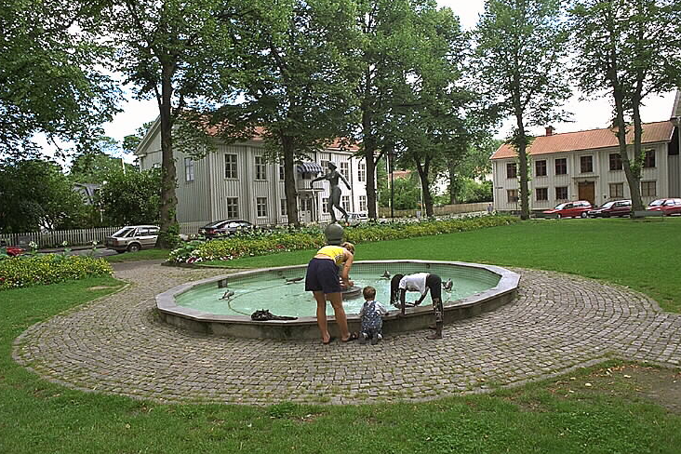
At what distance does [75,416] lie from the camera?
15.3 feet

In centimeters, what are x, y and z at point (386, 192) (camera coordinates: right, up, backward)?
(630, 477, -6741)

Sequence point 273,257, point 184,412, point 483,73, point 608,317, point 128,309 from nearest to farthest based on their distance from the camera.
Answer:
point 184,412, point 608,317, point 128,309, point 273,257, point 483,73

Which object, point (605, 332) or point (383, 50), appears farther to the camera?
point (383, 50)

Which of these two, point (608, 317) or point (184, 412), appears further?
point (608, 317)

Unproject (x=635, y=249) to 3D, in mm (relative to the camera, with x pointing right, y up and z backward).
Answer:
(9508, -733, -15783)

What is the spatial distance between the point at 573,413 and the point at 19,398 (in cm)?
545

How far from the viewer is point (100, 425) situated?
4.42 metres

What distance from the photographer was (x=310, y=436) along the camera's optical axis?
4019 millimetres

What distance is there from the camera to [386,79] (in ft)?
103

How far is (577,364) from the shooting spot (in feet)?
18.4

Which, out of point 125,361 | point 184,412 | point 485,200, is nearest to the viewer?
point 184,412

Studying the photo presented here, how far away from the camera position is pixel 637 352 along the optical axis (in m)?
5.94

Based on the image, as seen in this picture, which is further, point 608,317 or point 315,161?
point 315,161

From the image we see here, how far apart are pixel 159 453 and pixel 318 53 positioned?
2662 centimetres

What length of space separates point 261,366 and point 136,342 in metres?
2.48

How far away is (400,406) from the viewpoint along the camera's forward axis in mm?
4586

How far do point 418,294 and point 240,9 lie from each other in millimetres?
20567

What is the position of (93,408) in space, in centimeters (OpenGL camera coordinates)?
(-240, -177, -484)

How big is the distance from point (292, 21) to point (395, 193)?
1597 inches

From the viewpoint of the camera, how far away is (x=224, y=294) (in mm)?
11179

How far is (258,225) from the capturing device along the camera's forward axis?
4019 cm

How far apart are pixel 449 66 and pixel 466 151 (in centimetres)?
675
